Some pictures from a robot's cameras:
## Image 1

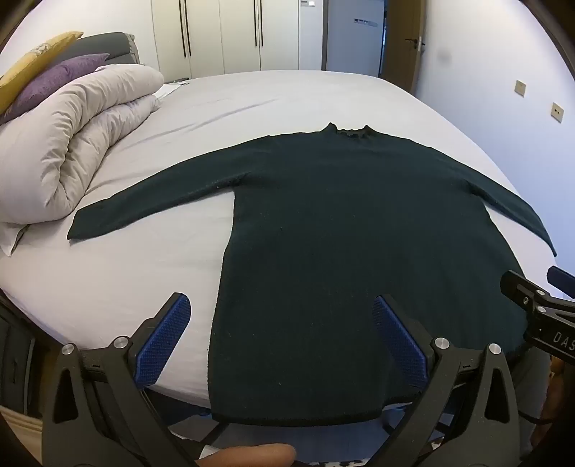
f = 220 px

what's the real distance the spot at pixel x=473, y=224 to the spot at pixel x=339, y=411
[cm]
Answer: 35.7 cm.
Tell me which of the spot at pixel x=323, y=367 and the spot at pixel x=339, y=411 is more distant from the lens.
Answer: The spot at pixel x=323, y=367.
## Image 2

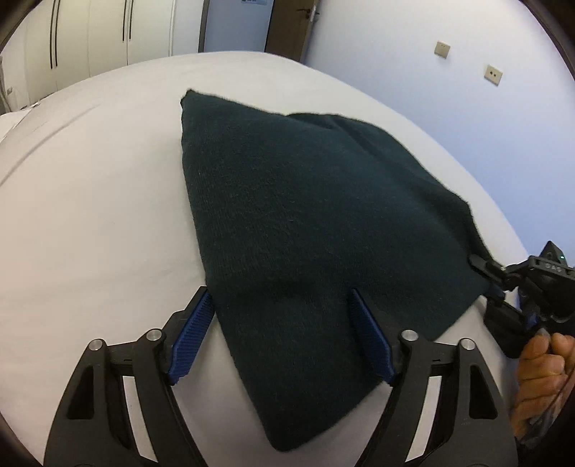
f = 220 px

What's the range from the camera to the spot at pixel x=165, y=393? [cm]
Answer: 4.8 cm.
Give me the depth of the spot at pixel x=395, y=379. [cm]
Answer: 5.9 cm.
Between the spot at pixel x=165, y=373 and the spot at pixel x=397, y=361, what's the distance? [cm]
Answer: 8.2 cm.
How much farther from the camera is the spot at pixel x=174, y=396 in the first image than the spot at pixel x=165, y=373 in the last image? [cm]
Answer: 11.4 cm.
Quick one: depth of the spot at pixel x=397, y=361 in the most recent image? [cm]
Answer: 6.3 cm.
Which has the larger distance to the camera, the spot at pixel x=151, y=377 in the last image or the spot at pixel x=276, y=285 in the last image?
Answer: The spot at pixel x=276, y=285 in the last image.
